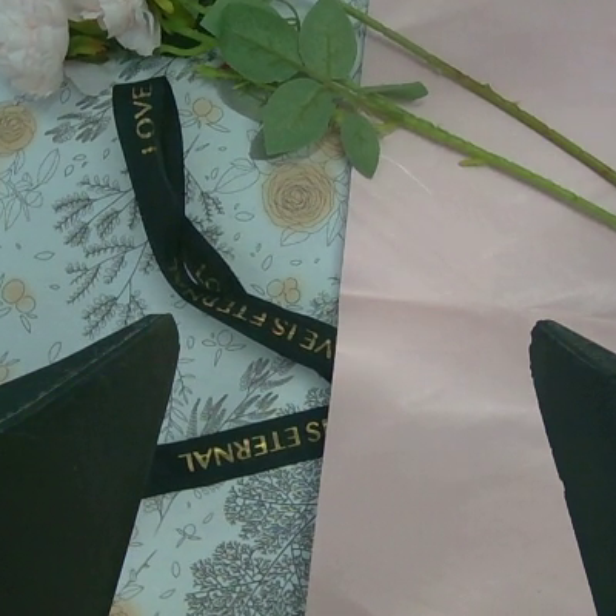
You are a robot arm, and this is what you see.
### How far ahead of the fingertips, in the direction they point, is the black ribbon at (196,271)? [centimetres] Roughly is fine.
Estimated 11 centimetres.

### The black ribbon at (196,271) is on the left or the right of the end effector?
For the black ribbon at (196,271), it's left.

